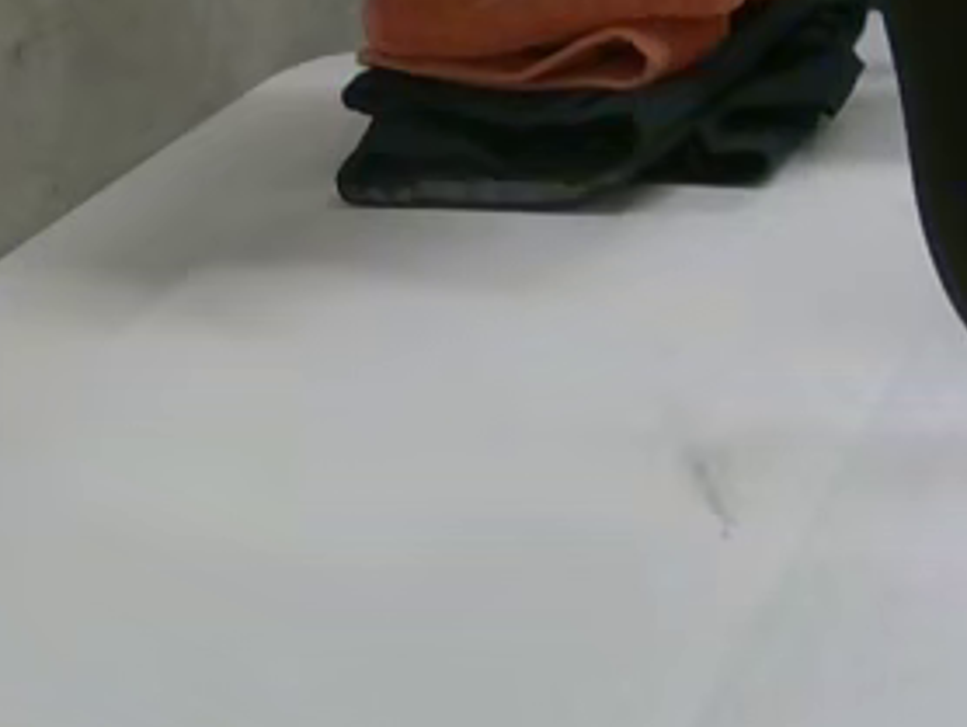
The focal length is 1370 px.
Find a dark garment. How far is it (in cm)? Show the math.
Position in the image: (711, 126)
Edge pixels: (342, 172), (860, 66)
Size in pixels = √((860 - 342)² + (172 - 66)²) = 529 px
Real size ≈ 25.2 cm
Depth = focal length · real size / size in pixels = 1370 · 25.2 / 529 = 65.3 cm
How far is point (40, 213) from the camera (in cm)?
86.4
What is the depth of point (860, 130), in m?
0.622
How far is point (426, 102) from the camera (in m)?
0.690
